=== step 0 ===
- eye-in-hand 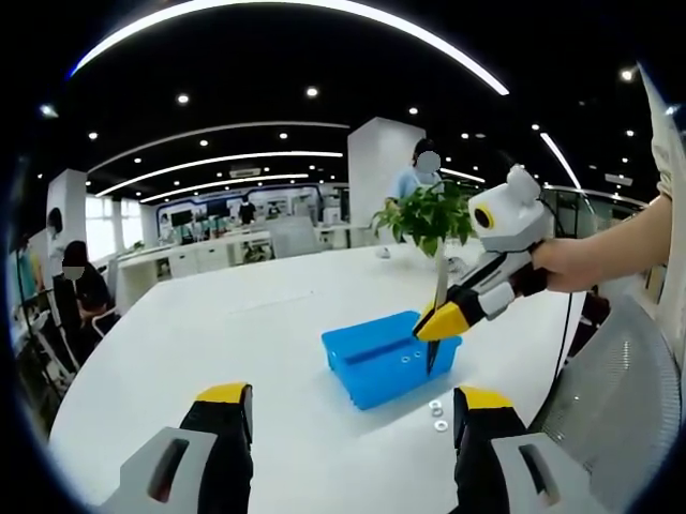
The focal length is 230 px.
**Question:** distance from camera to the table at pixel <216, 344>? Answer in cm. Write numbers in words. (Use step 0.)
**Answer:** thirty-seven centimetres

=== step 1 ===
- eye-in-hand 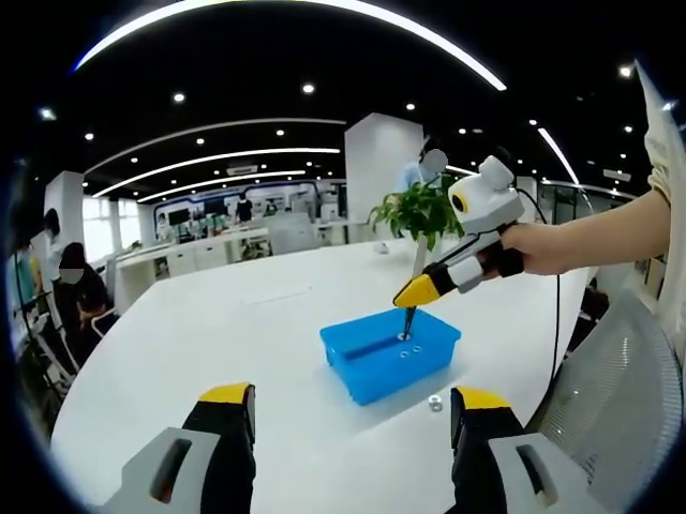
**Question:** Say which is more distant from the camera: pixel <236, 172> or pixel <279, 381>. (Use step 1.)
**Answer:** pixel <236, 172>

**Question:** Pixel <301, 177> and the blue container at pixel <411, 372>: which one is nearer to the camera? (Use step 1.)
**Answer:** the blue container at pixel <411, 372>

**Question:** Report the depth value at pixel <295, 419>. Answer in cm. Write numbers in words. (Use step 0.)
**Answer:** twenty-three centimetres

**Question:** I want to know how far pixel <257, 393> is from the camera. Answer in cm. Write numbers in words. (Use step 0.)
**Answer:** twenty-six centimetres

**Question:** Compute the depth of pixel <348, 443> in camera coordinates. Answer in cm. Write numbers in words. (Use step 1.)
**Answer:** nineteen centimetres

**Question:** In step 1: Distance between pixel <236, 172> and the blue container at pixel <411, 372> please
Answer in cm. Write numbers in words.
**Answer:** five hundred seventy-two centimetres

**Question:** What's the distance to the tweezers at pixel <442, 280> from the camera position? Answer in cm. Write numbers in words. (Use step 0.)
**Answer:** twenty-one centimetres

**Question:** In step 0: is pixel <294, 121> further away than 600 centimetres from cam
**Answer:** no

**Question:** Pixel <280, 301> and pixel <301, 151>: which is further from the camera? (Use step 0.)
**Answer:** pixel <301, 151>

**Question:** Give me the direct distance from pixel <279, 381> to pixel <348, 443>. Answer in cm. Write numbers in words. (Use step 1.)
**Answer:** fourteen centimetres

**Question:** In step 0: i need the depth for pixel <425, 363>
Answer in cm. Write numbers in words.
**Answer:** twenty-six centimetres

